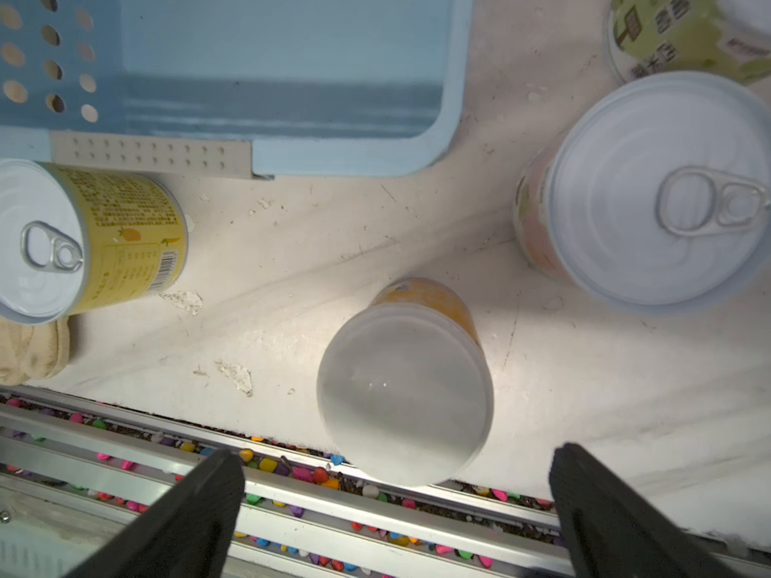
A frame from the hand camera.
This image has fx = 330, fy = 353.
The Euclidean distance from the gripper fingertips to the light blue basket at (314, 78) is 181mm.
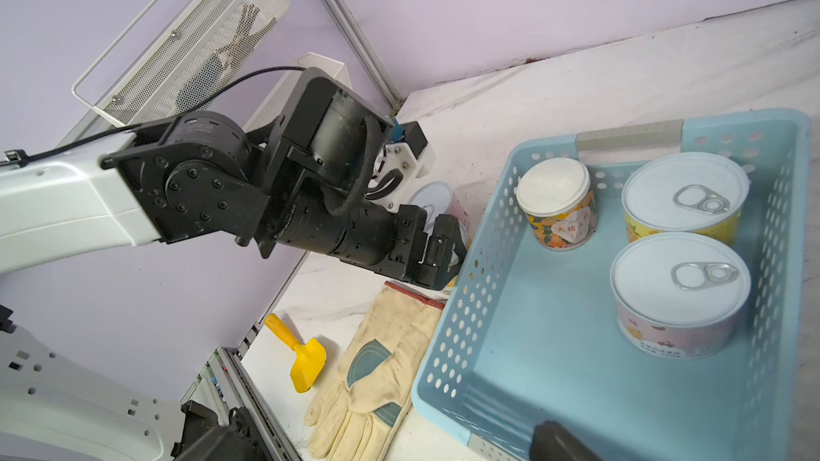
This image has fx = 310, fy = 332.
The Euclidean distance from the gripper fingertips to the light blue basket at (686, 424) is 272mm.
